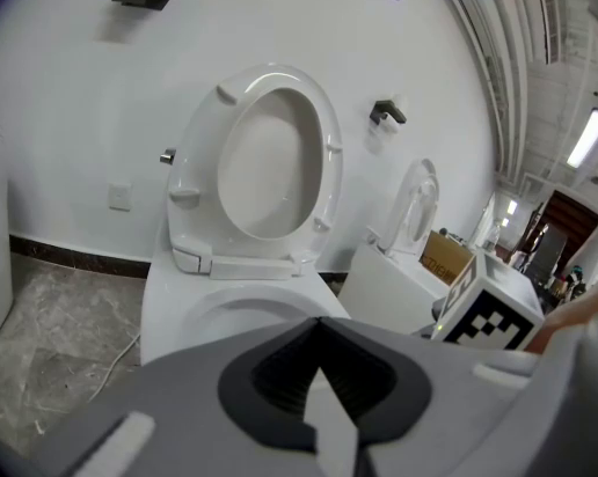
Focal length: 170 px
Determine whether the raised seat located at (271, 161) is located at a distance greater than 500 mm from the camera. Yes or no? No
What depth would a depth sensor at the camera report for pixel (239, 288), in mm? 329
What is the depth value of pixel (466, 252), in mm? 895
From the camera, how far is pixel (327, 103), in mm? 347
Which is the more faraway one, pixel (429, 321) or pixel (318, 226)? pixel (429, 321)
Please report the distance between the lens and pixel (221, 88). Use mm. 234
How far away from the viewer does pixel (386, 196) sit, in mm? 1021
